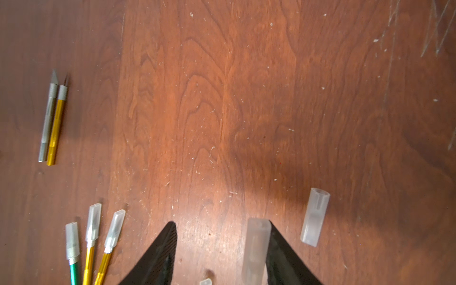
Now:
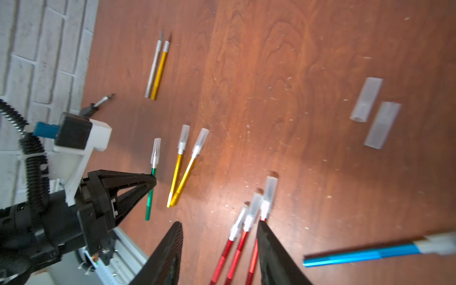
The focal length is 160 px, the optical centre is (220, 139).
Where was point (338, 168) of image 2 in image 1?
hidden
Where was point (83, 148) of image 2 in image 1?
moved
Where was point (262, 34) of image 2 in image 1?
[177, 88]
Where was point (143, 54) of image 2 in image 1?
[34, 99]
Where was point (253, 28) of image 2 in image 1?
[166, 80]
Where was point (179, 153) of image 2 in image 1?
[89, 245]
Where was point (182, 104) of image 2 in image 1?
[89, 172]
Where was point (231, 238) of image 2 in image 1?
out of view
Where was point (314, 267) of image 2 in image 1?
out of view
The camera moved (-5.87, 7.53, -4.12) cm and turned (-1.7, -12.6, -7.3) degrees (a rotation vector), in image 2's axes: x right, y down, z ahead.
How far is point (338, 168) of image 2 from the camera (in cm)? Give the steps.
In image 1: hidden, so can't triangulate
Depth by eye ~ 16.7 cm
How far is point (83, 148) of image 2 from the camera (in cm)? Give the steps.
In image 1: it moved, so can't triangulate
Depth by eye ~ 18.9 cm
